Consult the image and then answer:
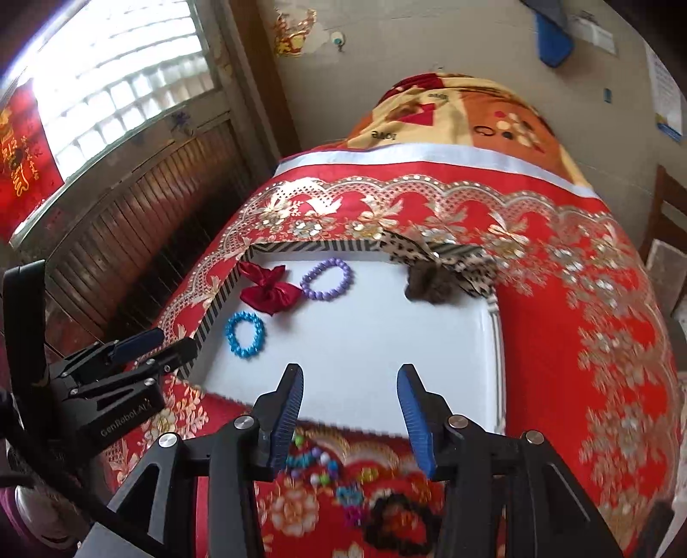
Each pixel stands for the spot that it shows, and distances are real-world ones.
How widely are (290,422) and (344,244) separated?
281 mm

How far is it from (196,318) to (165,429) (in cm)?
17.3

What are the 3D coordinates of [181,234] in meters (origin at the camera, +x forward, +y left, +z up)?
(0.525, 0.387, 0.168)

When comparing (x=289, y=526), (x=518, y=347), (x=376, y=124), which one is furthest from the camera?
(x=376, y=124)

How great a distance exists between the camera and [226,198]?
2.082 ft

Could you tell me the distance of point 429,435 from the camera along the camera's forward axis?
0.071 meters

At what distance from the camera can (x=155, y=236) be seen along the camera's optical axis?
0.457 metres

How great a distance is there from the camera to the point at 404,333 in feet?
0.903

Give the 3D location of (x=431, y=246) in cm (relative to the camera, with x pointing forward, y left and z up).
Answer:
(30.6, -10.5, 7.1)

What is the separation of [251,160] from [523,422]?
2.818ft

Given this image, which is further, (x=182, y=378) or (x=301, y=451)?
(x=182, y=378)

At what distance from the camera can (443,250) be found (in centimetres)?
30.5

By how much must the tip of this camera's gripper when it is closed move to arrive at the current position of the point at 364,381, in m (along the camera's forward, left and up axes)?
(0.122, -0.017, -0.038)

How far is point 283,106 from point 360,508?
98.2 centimetres

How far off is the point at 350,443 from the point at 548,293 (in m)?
0.295

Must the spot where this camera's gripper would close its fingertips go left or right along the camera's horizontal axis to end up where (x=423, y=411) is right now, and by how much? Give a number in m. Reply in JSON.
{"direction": "right", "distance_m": 0.025}

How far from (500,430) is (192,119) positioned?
0.777 metres

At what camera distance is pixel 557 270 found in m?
0.284

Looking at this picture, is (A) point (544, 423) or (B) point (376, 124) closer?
(A) point (544, 423)

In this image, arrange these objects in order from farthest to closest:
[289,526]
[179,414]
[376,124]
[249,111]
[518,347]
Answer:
1. [249,111]
2. [376,124]
3. [179,414]
4. [518,347]
5. [289,526]

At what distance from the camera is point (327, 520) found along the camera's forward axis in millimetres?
173

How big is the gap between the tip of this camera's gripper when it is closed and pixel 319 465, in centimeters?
13.5

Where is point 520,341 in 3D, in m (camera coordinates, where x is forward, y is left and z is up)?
(0.241, -0.189, -0.040)

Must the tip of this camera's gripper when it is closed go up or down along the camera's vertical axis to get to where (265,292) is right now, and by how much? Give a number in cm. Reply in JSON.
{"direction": "up", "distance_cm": 5.2}

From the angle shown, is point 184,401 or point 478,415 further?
point 184,401

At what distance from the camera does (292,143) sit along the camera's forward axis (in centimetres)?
77.3

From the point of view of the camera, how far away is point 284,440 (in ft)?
0.258
